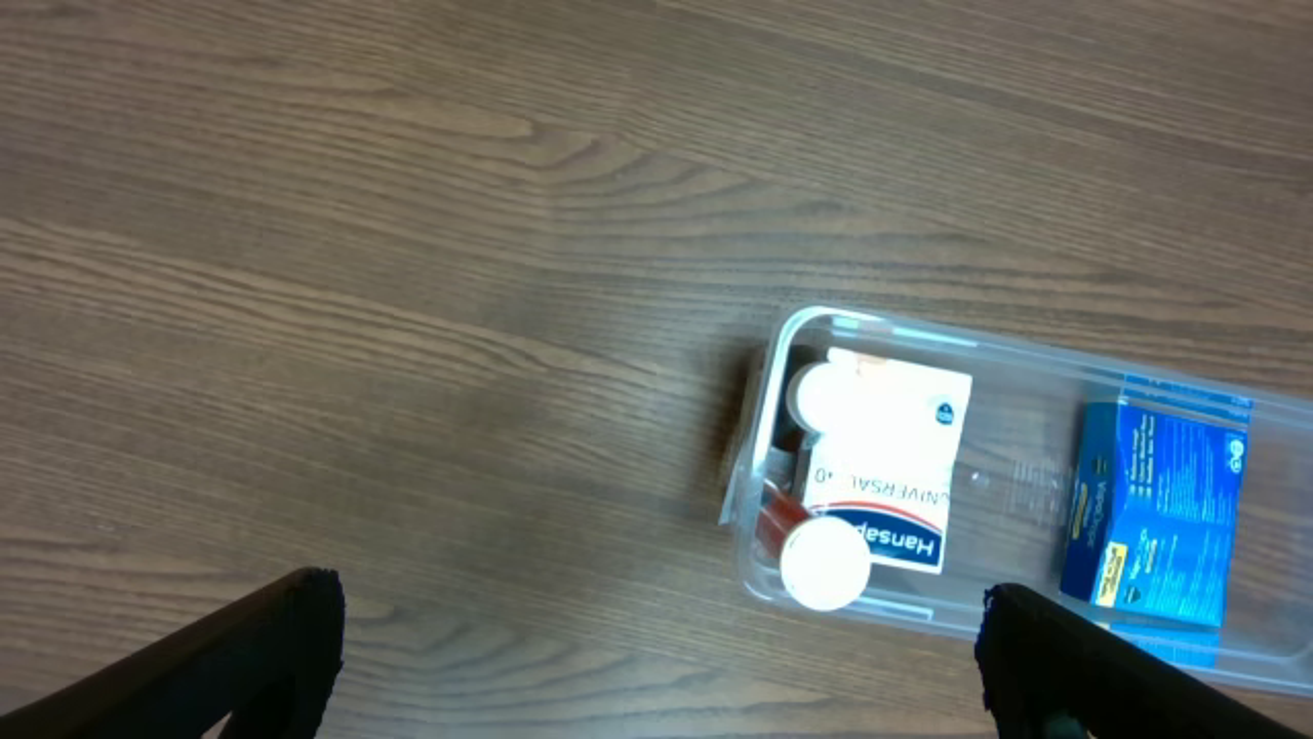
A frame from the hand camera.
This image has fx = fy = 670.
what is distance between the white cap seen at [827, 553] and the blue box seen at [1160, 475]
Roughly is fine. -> Roughly 10 in in a straight line.
